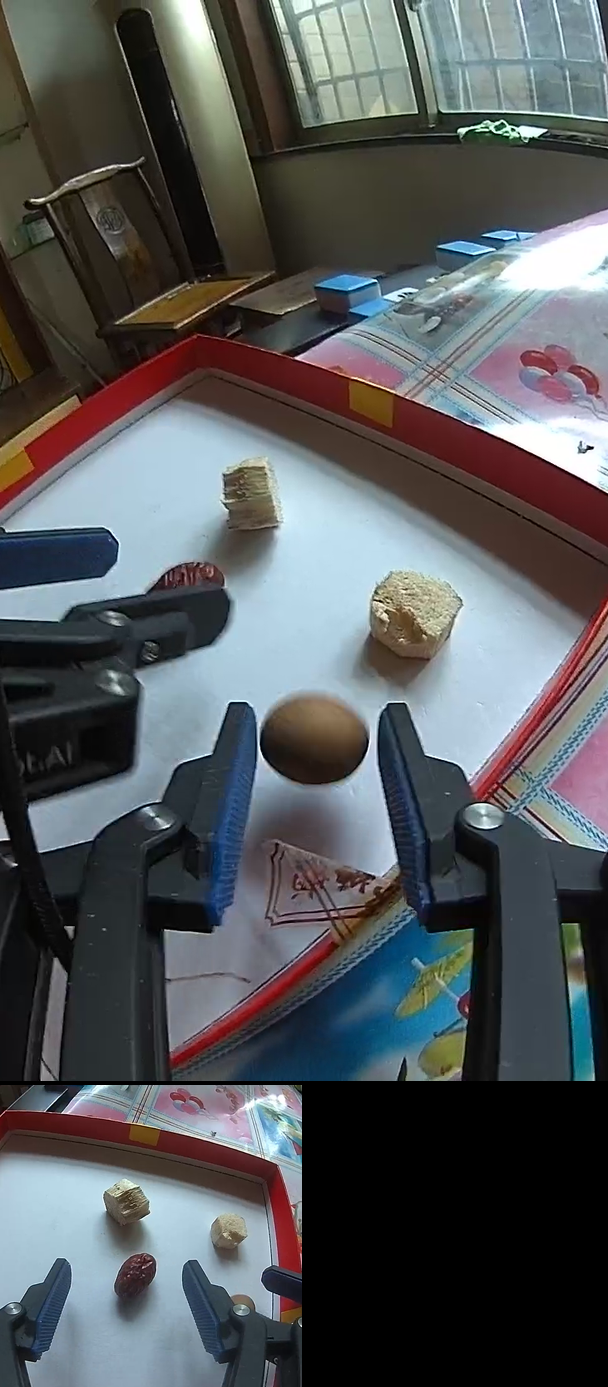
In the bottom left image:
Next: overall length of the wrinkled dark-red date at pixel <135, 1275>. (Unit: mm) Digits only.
31

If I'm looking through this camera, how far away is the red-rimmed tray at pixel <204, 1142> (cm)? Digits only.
18.0

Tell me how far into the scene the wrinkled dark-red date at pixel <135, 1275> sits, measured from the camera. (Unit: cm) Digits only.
12.9

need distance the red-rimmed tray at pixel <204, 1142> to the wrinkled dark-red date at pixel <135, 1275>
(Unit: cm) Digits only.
12.2

